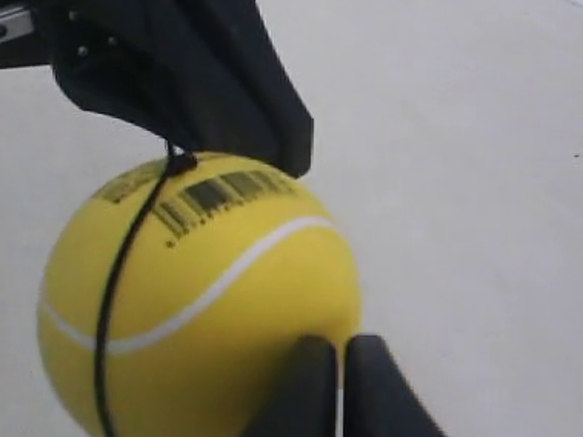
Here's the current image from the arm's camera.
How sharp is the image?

Soft and somewhat blurry.

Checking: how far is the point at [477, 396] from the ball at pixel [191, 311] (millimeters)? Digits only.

205

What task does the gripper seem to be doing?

It seems to be grasping or handling a ball.

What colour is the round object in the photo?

The round object is yellow.

